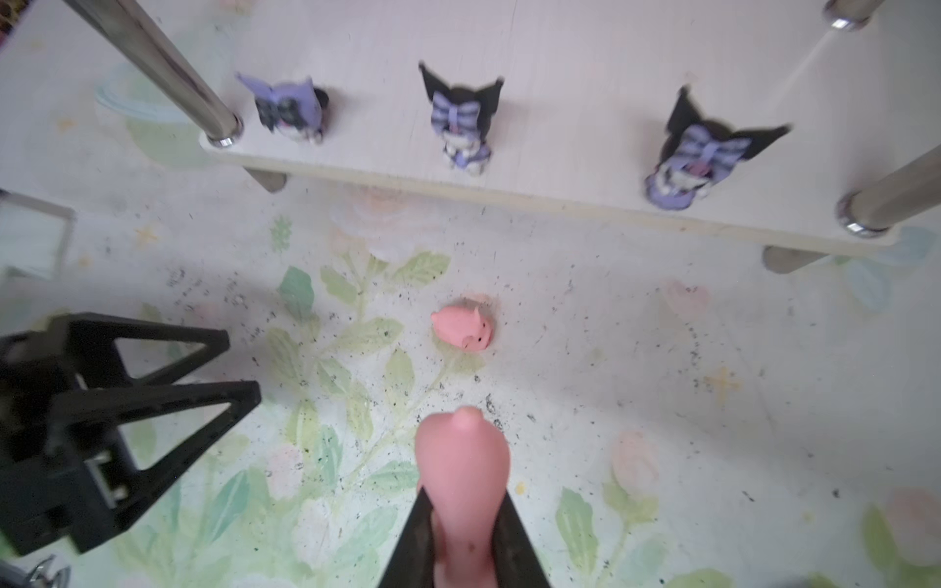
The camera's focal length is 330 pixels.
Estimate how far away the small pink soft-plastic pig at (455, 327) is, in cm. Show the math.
Actual size ≈ 4.6 cm
Edges: (433, 325), (492, 331)
Size in the image = √((492 - 433)² + (331 - 325)²) = 59 px
Distance from the camera = focal length × actual size / size in the image = 330 × 4.6 / 59 = 25.7 cm
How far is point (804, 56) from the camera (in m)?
0.241
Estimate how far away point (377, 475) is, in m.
0.260
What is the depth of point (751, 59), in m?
0.244
